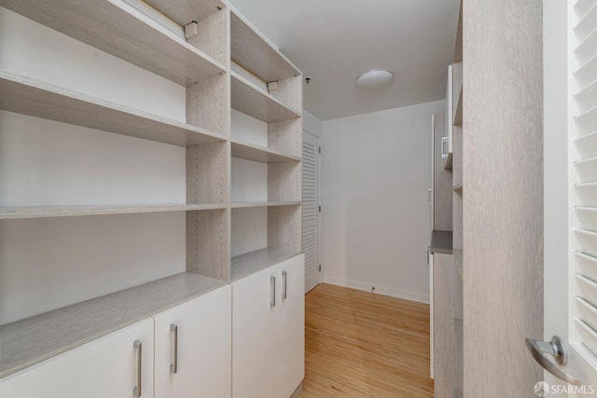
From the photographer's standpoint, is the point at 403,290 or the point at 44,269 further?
the point at 403,290

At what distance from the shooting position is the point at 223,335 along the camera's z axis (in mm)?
1061

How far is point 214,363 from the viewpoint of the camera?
1.01m

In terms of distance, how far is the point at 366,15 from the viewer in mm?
1456

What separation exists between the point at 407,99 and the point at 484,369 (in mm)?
2729

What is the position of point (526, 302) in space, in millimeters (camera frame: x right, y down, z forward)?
(701, 318, 706)

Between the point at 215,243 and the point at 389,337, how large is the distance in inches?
77.9

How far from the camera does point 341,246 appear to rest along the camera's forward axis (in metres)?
3.38

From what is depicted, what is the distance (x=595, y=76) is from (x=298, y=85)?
1542 millimetres

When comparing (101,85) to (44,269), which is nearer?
(44,269)

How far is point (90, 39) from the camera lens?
34.9 inches

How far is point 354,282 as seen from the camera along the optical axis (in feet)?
10.7

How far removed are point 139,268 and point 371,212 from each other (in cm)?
275

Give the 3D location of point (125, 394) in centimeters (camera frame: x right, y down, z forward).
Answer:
(-56, 63, 74)

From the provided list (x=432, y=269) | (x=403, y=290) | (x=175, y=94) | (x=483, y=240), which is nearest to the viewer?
(x=483, y=240)

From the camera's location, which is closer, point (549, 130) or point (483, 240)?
point (549, 130)

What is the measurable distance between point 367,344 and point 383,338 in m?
0.19

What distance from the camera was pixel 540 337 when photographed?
0.70 metres

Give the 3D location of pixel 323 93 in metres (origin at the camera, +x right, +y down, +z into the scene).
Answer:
(0.28, -1.19, 2.60)

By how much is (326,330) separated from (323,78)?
252 cm

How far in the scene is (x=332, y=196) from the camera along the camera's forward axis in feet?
11.3

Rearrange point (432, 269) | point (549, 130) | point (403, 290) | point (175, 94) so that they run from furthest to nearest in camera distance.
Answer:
point (403, 290) → point (432, 269) → point (175, 94) → point (549, 130)

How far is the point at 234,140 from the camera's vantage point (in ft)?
3.91
